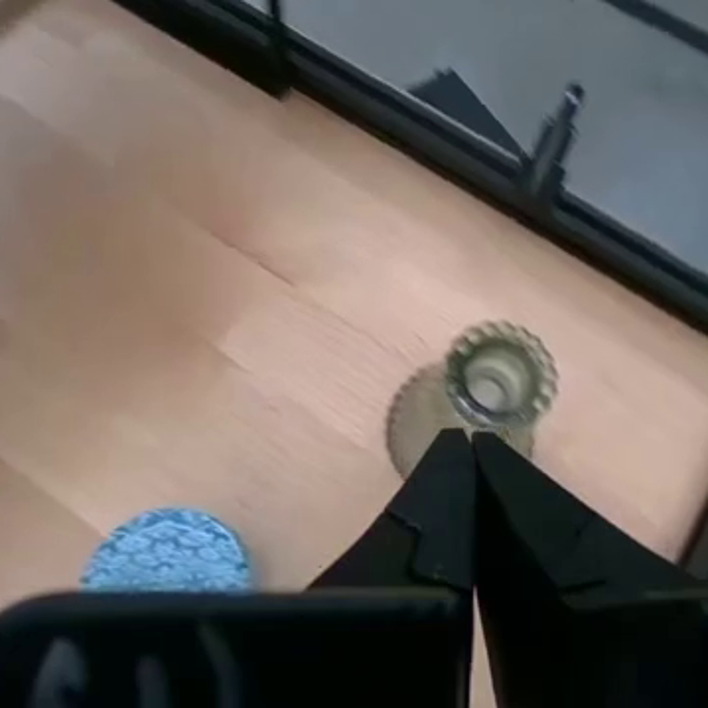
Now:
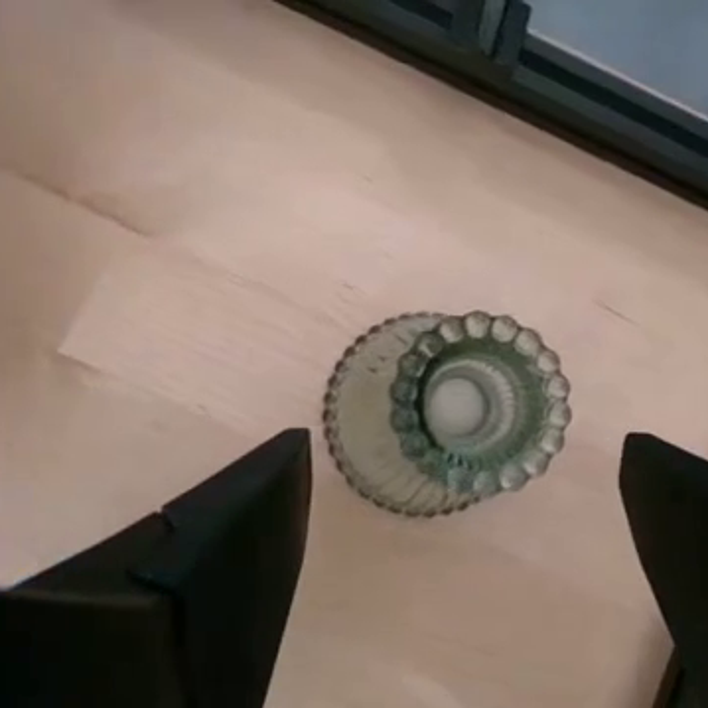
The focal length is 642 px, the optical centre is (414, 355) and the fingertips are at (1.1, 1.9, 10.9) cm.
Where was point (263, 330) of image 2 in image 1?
[354, 356]
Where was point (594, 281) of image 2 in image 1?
[598, 361]
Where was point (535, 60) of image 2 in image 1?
[567, 205]
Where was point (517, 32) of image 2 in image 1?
[555, 185]
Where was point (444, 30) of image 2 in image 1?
[509, 181]
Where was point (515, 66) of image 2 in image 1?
[553, 207]
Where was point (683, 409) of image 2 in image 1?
[657, 467]
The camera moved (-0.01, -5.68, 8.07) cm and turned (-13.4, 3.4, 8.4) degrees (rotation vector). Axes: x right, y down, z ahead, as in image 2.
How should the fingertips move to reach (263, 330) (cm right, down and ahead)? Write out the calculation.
Match in image 1: (354, 356)
Lens distortion: small
Corrected for the turn = (354, 356) rotated by (13.4, -3.4, -8.4) degrees = (303, 215)
Parallax in y = 215 - 330 = -115 px
Pixels from centre = 215 - 355 = -140 px
Depth = (focal length * move down - pixels from centre * move ahead) / parallax = (642 * (-5.68) - (-140) * 8.07) / (-115) = (-3646.56 - (-1129.8)) / (-115) = -2516.76 / (-115) = 21.9 cm
Right of the camera = (x - centre x) * depth / focal length = (263 - 414) * 21.9 / 642 = -5.2 cm
Down from the camera = (y - centre y) * depth / focal length = (330 - 355) * 21.9 / 642 = -0.9 cm
From the fingertips = (right, down, depth) - fingertips = (-5.2, -0.9, 21.9) - (1.1, 1.9, 10.9) = (-6.3, -2.8, 11.0) cm
Is that point where the fingertips would close? no
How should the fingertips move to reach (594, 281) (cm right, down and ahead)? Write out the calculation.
Match in image 1: (598, 361)
Lens distortion: small
Corrected for the turn = (598, 361) rotated by (13.4, -3.4, -8.4) degrees = (550, 185)
Parallax in y = 185 - 281 = -96 px
Pixels from centre = 185 - 355 = -170 px
Depth = (focal length * move down - pixels from centre * move ahead) / parallax = (642 * (-5.68) - (-170) * 8.07) / (-96) = (-3646.56 - (-1371.9)) / (-96) = -2274.66 / (-96) = 23.7 cm
Right of the camera = (x - centre x) * depth / focal length = (594 - 414) * 23.7 / 642 = 6.6 cm
Down from the camera = (y - centre y) * depth / focal length = (281 - 355) * 23.7 / 642 = -2.7 cm
From the fingertips = (right, down, depth) - fingertips = (6.6, -2.7, 23.7) - (1.1, 1.9, 10.9) = (5.5, -4.6, 12.8) cm
Is that point where the fingertips would close? no
